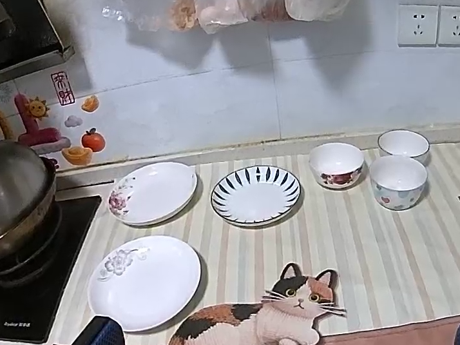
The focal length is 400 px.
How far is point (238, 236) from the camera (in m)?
0.731
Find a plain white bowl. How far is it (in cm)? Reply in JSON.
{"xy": [403, 145], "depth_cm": 80.8}
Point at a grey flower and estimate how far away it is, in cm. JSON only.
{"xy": [119, 262], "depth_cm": 68.7}
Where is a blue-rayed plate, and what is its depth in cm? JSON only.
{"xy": [255, 195], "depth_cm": 81.9}
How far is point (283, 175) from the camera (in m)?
0.850
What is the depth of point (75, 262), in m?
0.712
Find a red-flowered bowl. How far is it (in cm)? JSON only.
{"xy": [337, 166], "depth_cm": 79.7}
